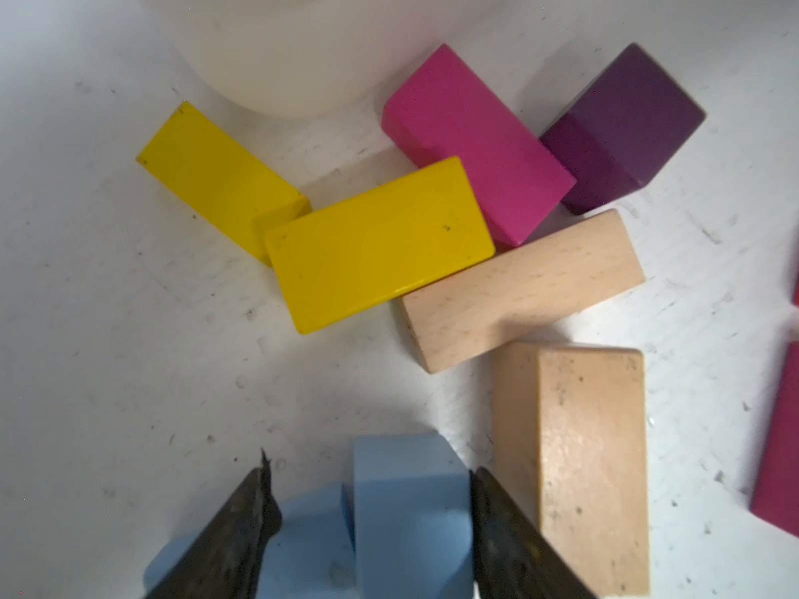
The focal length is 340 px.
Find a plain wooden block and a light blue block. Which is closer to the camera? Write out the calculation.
Plain wooden block: at (573, 269), depth ≈ 10.5 cm
Light blue block: at (413, 485), depth ≈ 8.3 cm
Compare the depths: 8.3 < 10.5
Closer: light blue block
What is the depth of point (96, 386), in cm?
11.3
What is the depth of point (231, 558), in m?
0.069
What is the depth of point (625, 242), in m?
0.106
